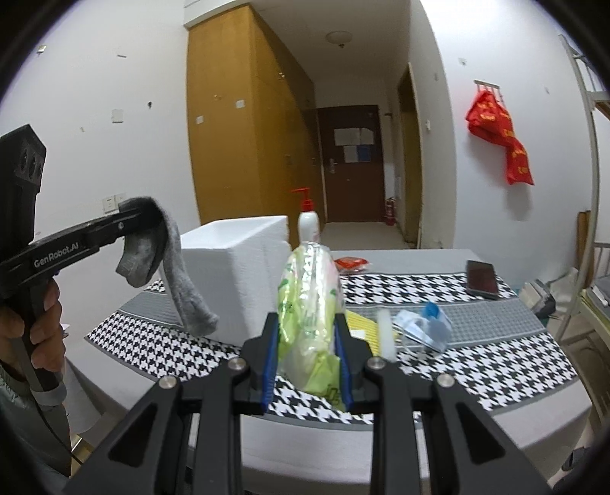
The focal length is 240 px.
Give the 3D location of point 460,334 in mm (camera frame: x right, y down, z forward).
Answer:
(240, 116, 291)

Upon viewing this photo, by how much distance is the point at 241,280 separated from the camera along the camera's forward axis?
0.285m

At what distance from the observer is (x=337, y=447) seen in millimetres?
174

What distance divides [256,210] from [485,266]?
1.450m

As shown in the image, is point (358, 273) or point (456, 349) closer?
point (456, 349)

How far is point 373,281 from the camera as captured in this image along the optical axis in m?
0.486

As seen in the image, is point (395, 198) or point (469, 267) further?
point (395, 198)

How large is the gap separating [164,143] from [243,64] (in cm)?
79.4

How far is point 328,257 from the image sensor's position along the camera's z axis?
134 mm

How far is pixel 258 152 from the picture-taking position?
57.56 inches

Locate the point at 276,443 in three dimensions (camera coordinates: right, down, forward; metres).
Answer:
(-0.029, 0.189, 0.183)

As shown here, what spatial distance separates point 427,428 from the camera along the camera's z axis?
0.188 feet

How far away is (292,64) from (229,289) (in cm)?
299.3

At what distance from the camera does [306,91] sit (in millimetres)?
2720

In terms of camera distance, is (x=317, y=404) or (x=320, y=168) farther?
(x=320, y=168)

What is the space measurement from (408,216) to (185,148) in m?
2.547

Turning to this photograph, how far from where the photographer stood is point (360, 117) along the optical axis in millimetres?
3265
